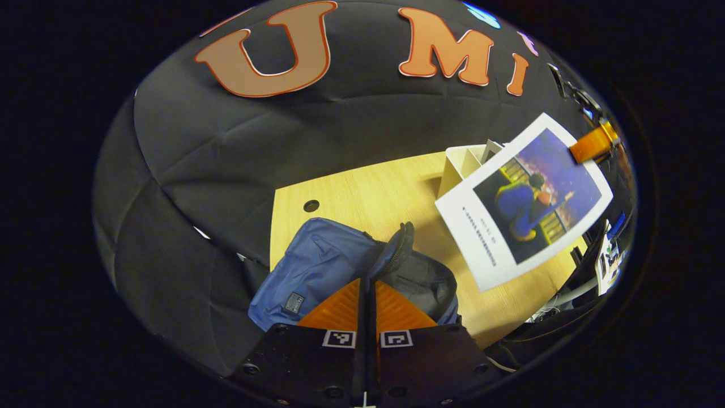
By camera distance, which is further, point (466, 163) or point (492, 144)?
point (466, 163)

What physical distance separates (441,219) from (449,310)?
31.3cm

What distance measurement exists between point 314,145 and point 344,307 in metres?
0.565

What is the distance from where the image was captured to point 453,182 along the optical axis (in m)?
0.445

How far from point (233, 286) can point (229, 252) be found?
0.178 m

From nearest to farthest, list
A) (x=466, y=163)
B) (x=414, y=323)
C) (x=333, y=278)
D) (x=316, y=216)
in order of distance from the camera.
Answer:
1. (x=414, y=323)
2. (x=333, y=278)
3. (x=466, y=163)
4. (x=316, y=216)

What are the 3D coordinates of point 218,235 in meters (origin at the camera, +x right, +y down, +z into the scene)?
(-0.595, 0.137, 0.575)

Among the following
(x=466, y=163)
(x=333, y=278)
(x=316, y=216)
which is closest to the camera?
(x=333, y=278)

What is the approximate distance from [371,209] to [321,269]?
28.9cm

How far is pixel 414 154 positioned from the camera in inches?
28.59

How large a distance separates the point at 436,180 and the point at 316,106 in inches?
19.73

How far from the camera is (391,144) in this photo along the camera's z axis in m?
0.638

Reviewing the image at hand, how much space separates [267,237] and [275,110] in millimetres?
658

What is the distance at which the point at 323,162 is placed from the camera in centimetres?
63.7

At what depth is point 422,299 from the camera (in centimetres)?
33.0

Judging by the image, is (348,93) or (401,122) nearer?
(348,93)

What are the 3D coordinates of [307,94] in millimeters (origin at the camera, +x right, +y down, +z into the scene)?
(-143, -336, 379)

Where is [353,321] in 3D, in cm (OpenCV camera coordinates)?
(-0.4, 7.2, 8.1)

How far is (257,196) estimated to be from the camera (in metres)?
0.637

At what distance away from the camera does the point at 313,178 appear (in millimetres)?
693

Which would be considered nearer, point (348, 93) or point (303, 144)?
point (348, 93)

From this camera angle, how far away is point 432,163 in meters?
0.703

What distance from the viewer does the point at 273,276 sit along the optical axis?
0.325m
